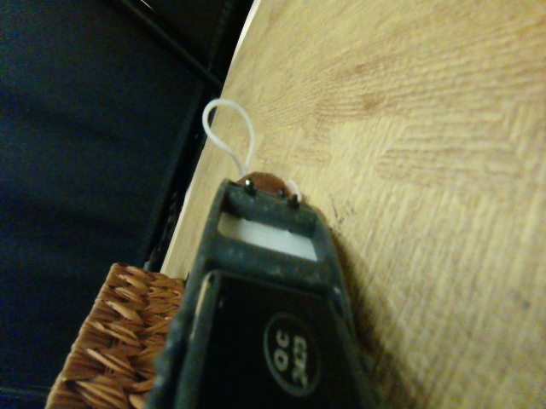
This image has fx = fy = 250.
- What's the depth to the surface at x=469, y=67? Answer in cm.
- 6.5 cm.
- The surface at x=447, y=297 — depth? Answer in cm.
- 5.3 cm.
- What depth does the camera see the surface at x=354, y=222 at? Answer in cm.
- 8.4 cm.
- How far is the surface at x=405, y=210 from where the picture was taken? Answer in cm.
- 6.9 cm.
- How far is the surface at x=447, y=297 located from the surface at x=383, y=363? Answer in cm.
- 2.2 cm.
